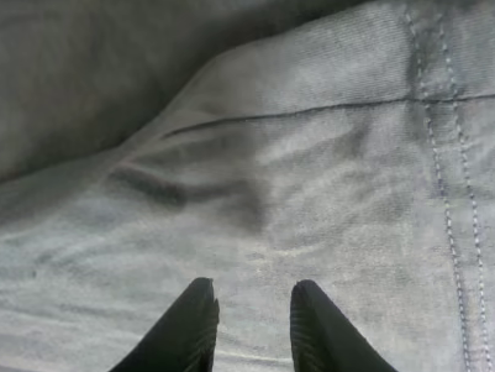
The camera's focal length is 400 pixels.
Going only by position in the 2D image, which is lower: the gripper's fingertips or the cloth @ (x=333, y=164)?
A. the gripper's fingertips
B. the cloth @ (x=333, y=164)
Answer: A.
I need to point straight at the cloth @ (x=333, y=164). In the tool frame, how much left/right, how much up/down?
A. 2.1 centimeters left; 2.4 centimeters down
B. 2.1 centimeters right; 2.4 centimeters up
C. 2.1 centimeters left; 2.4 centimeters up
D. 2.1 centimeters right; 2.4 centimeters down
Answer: B.
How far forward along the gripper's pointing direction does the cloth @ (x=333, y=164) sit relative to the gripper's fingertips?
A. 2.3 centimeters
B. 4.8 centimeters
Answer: A.
